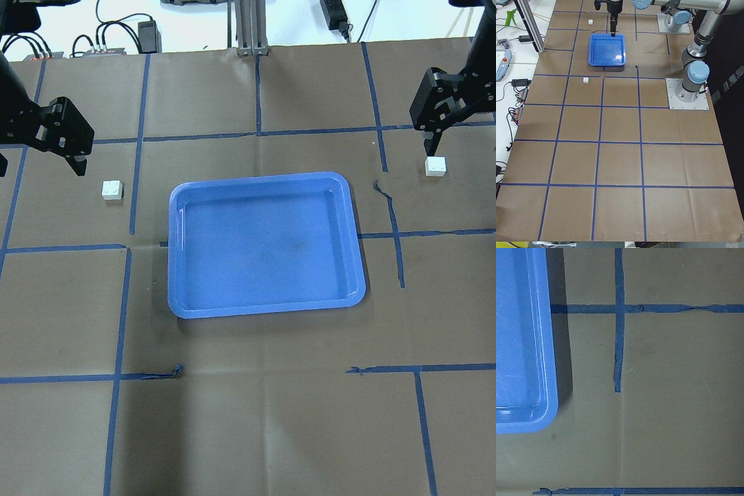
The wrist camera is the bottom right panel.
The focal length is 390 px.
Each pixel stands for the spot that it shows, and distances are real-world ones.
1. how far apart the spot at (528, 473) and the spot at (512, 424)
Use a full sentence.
The segment joining the spot at (528, 473) and the spot at (512, 424) has a length of 8.4 cm.
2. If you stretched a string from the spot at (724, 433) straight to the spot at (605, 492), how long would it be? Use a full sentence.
In the real scene, the spot at (724, 433) and the spot at (605, 492) are separated by 17.5 cm, point to point.
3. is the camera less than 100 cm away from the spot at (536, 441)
Yes.
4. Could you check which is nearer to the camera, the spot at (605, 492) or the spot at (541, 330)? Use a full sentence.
The spot at (605, 492) and the spot at (541, 330) differ in depth, and the closer of them is the spot at (541, 330).
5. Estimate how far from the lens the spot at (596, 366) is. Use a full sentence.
The spot at (596, 366) sits 46.7 cm from the camera.
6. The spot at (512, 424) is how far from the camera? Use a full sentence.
The spot at (512, 424) is at a depth of 45.5 cm.
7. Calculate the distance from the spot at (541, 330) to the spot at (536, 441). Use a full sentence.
The 3D distance between the spot at (541, 330) and the spot at (536, 441) comes to 15.1 cm.
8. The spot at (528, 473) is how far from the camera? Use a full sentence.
From the look of it, the spot at (528, 473) is 50.1 cm from the camera.
